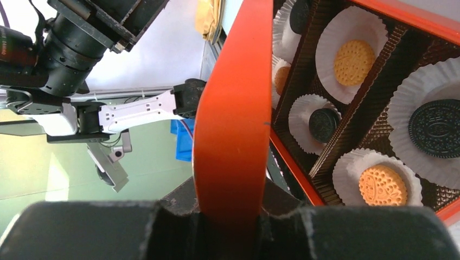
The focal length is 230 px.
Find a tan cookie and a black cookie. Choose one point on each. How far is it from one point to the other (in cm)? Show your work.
Tan cookie: at (355, 57), depth ≈ 24.8 cm
Black cookie: at (435, 118), depth ≈ 18.3 cm
Difference in the image plane ≈ 7.5 cm
Depth difference = 24.8 - 18.3 = 6.5 cm
Total distance = sqrt(difference in the image plane^2 + depth difference^2) = sqrt(7.5^2 + 6.5^2) = 9.9 cm
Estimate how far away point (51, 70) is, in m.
0.276
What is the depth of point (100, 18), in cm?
25.6
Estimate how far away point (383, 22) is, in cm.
22.1
